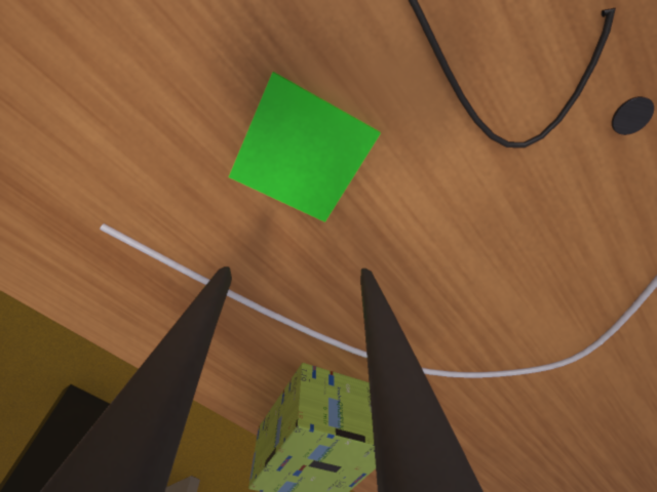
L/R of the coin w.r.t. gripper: right
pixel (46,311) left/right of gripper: left
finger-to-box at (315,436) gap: 19.7 cm
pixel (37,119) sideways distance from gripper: left 14.0 cm
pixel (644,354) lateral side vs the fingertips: right
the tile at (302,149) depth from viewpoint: 19.4 cm
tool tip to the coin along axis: 10.8 cm
